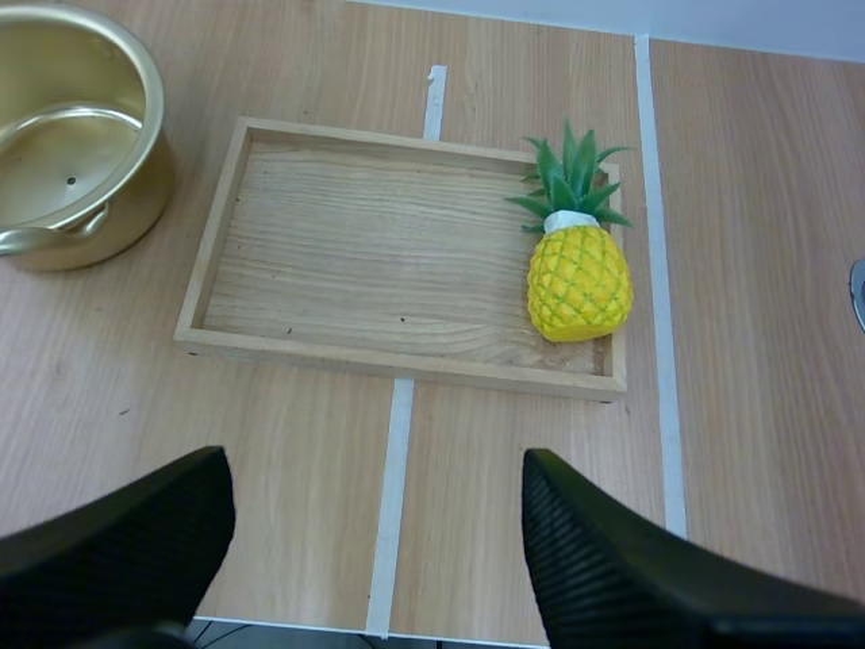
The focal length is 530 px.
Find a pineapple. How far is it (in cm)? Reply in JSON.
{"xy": [581, 291], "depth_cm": 27.6}
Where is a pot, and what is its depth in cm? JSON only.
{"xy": [85, 156], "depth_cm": 34.7}
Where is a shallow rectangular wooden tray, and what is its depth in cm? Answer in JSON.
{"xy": [371, 253], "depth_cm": 33.8}
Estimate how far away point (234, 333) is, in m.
0.314
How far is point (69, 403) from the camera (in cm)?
30.3
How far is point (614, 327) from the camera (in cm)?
28.5
